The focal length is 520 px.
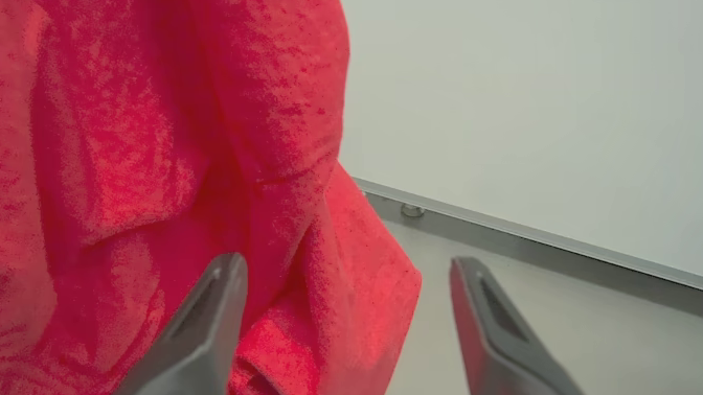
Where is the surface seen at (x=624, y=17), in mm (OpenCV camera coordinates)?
(272, -180, 529)

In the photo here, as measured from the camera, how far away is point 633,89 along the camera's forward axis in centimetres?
56.1

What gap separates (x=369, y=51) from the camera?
2.175ft

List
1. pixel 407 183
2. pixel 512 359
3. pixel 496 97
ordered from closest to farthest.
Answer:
pixel 512 359 → pixel 496 97 → pixel 407 183

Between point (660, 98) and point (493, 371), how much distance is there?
57.7 centimetres

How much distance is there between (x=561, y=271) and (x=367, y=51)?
0.418 m

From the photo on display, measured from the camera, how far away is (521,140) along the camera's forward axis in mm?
645

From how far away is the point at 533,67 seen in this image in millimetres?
592

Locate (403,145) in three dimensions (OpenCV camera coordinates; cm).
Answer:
(7.2, -7.1, 71.9)

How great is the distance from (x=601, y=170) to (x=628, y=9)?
18.5cm

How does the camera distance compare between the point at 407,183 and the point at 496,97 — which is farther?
the point at 407,183

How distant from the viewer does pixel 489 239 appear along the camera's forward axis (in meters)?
0.804

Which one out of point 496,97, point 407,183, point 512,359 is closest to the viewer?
point 512,359

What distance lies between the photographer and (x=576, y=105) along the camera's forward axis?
0.594 metres

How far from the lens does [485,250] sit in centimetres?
78.6

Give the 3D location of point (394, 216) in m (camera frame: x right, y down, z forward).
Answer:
(0.071, 0.032, 0.844)

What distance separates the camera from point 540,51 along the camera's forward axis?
581 millimetres

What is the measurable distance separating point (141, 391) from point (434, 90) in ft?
2.036

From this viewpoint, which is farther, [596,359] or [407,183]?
[407,183]

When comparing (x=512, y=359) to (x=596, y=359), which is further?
(x=596, y=359)

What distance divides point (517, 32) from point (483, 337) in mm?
558

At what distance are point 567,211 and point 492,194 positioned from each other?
96mm

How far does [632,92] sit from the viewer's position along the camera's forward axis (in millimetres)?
563
